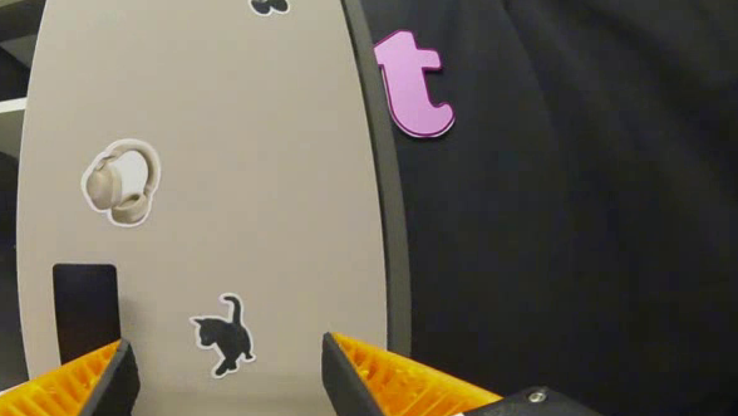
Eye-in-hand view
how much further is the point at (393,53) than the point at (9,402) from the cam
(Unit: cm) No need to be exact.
78
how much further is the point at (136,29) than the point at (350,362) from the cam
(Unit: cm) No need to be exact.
8
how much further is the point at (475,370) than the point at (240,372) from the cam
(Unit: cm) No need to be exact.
55
